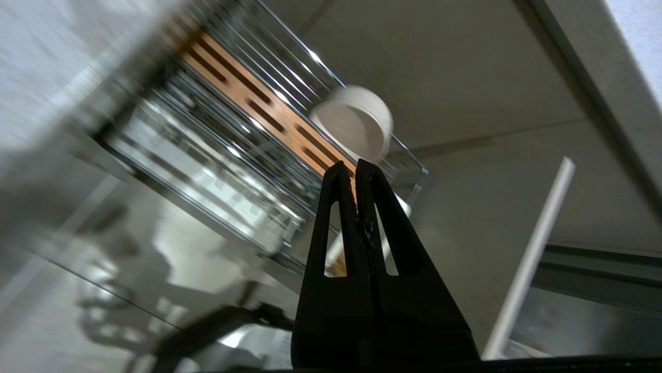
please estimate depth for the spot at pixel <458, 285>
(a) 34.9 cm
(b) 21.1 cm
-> (a)
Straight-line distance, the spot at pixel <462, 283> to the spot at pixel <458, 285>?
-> 0.5 cm
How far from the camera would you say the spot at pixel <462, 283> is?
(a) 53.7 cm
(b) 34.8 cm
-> (b)
